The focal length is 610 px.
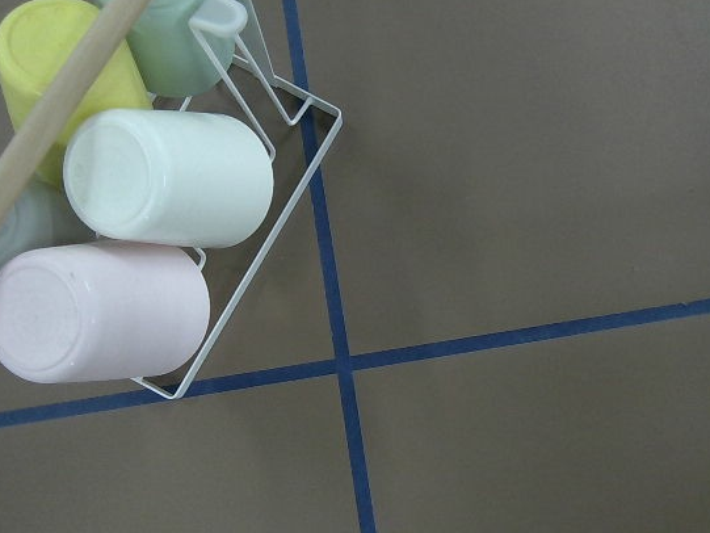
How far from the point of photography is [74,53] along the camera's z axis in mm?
276

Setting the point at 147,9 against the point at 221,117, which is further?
the point at 221,117

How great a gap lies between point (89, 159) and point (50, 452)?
0.739ft

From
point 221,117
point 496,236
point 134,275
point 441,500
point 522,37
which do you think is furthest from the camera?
point 522,37

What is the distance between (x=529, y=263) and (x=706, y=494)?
186mm

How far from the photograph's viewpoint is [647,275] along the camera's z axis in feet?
1.346

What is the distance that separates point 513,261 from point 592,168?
0.088m

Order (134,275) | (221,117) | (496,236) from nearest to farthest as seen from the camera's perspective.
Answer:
(134,275), (221,117), (496,236)

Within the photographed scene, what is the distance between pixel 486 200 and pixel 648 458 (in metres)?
0.201

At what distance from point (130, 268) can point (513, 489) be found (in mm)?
270

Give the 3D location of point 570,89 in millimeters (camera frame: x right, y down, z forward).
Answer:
(155, -127, 438)

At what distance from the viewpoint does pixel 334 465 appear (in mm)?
393

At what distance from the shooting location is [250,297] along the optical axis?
0.417 metres

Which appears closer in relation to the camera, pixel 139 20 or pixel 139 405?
pixel 139 20

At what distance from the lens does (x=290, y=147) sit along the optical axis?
437 millimetres

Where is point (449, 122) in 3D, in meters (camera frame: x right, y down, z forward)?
(0.067, -0.102, 0.437)

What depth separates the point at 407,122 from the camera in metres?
0.438

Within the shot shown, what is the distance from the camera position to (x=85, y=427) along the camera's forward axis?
40.4 cm

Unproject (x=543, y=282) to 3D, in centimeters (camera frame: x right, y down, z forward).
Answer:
(12.9, 1.1, 41.2)

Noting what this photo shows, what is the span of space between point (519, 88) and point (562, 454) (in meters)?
0.256

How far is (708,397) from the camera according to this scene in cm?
39.3

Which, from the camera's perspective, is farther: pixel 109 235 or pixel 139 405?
pixel 139 405

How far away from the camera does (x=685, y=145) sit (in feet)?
1.401
